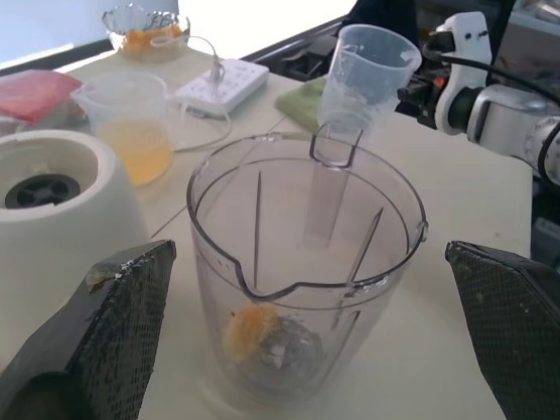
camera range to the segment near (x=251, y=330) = 22 cm.
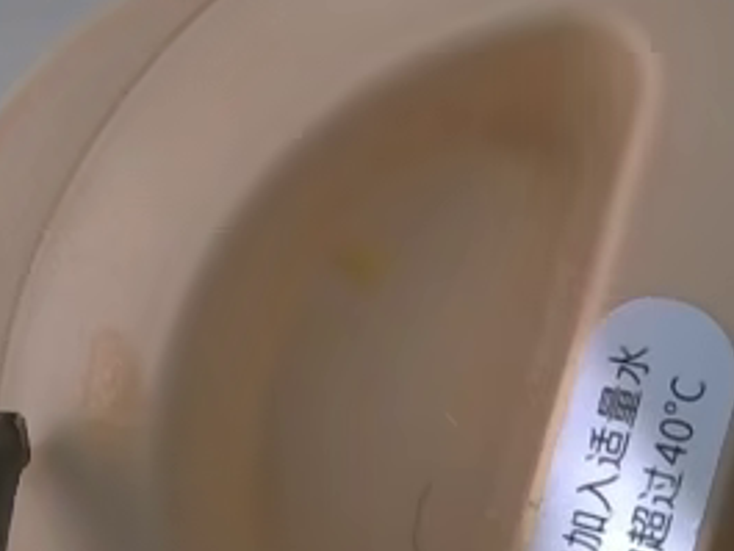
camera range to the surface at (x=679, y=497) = 9 cm.
